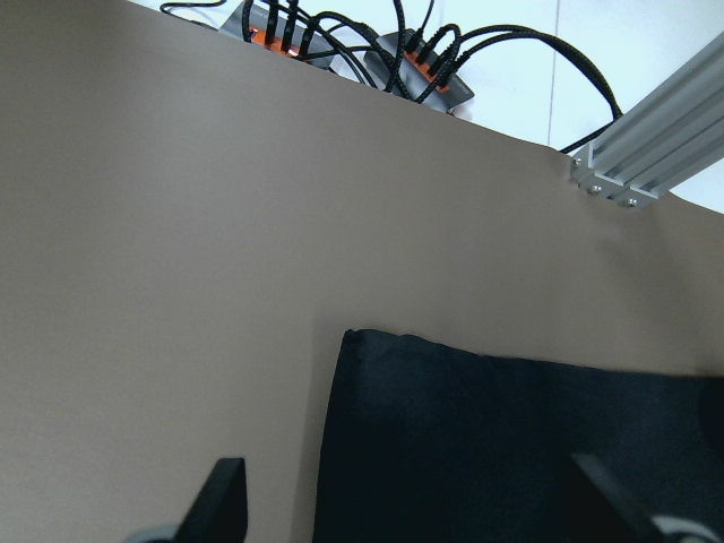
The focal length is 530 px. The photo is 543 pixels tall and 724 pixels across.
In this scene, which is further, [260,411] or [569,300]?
[569,300]

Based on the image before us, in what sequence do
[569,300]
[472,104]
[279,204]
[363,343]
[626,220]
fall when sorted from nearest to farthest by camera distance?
[363,343], [279,204], [569,300], [626,220], [472,104]

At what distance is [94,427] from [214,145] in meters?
0.191

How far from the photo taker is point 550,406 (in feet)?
1.150

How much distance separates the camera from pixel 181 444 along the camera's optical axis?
0.928ft

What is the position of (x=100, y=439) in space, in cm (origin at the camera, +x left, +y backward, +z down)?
(13.7, -27.4, 8.6)

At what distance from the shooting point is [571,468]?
0.444 feet

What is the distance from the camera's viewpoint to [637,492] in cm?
34.3

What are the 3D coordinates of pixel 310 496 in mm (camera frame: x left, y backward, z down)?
(29, -291, 123)

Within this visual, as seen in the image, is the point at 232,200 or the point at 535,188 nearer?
the point at 232,200

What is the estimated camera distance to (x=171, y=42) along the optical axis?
374 millimetres

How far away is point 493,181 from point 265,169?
17.6 centimetres

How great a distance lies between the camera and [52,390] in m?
0.277

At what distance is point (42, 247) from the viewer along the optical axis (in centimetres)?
30.4

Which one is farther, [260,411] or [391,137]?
[391,137]

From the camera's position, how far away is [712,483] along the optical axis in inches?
14.11

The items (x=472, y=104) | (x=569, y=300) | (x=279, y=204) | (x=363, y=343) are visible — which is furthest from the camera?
(x=472, y=104)

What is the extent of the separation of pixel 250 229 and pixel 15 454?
17.6 centimetres

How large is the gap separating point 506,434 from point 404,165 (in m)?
0.202

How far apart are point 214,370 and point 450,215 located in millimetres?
200

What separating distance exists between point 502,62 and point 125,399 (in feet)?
1.653

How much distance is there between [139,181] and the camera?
33.5cm

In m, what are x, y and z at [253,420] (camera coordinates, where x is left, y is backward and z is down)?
(0.061, -0.298, 0.083)
